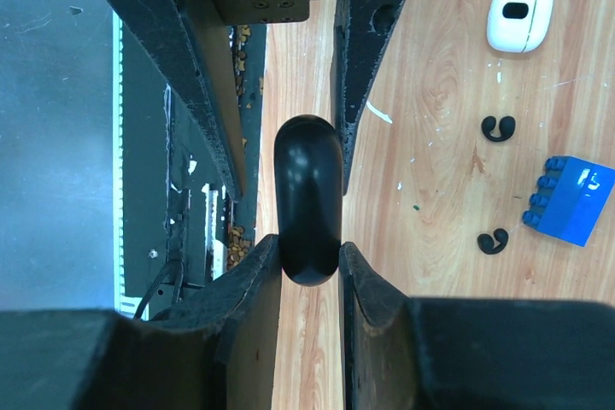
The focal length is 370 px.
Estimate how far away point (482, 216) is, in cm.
33.0
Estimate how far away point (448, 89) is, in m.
0.321
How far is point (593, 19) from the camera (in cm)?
29.5
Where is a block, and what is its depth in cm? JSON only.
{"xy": [576, 183], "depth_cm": 28.4}
